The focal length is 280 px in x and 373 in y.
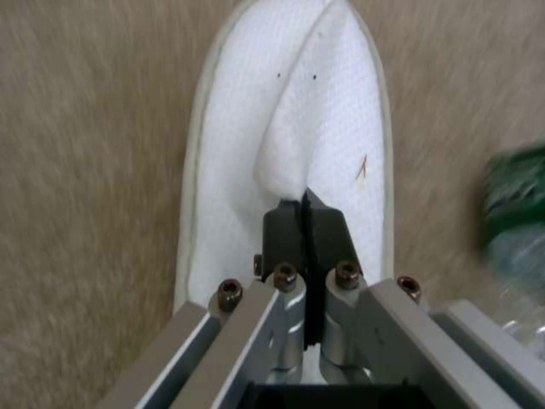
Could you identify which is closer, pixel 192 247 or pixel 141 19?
pixel 192 247

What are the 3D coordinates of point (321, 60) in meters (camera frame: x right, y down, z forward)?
(0.029, -0.066, 0.168)

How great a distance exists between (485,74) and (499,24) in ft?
0.20

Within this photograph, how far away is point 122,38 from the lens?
0.658 feet

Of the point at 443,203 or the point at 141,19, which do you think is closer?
the point at 443,203

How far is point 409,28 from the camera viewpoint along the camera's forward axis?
223 mm

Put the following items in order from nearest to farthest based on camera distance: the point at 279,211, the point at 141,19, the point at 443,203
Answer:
1. the point at 279,211
2. the point at 443,203
3. the point at 141,19

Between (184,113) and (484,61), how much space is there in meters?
0.23

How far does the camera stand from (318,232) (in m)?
0.11

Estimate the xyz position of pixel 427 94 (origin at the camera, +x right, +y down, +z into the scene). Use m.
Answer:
(0.109, -0.058, 0.192)

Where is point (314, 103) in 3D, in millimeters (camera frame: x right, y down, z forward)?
(24, -44, 161)

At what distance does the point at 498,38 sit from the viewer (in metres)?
0.22

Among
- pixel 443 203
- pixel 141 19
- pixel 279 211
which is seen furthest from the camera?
pixel 141 19

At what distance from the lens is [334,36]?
17.3cm

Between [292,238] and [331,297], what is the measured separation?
0.092 feet

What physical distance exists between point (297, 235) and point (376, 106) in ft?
0.34

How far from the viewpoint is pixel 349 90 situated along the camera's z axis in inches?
6.76

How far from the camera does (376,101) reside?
0.587 ft

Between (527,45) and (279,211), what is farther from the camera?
(527,45)

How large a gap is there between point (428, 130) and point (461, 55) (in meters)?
0.07

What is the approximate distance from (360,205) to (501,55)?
0.16m

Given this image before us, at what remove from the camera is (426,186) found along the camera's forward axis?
165 mm

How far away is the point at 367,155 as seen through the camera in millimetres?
171
